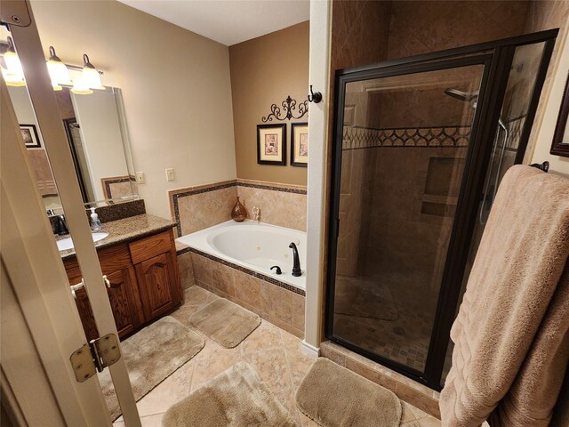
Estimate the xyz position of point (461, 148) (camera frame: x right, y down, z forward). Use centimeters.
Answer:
(118, -44, 164)

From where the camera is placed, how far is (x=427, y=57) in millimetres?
1089

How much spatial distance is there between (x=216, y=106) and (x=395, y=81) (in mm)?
2025

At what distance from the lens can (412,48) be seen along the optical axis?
2.05m

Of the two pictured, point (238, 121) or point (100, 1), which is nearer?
point (100, 1)

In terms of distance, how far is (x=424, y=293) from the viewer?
1969mm

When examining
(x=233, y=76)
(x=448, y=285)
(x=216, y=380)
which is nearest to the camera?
(x=448, y=285)

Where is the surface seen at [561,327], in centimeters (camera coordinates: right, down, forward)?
(51, 21, 45)

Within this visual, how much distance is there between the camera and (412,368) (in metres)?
1.50

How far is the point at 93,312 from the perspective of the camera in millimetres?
542

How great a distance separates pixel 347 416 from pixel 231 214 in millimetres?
2374

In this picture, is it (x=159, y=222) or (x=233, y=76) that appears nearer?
(x=159, y=222)

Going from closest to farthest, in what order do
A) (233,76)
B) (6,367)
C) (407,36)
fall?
(6,367) → (407,36) → (233,76)

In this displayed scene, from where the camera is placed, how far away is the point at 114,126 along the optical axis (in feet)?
6.86

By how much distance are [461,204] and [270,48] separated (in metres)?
2.34

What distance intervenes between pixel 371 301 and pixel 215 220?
1952 mm

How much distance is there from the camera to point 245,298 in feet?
7.34

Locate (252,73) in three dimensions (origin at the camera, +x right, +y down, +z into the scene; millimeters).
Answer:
(-346, -1533, 2686)

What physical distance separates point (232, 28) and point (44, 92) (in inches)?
98.0

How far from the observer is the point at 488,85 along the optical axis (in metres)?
0.98

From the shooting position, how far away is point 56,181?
17.8 inches

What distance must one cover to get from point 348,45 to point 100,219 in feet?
7.41

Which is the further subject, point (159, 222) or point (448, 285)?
point (159, 222)
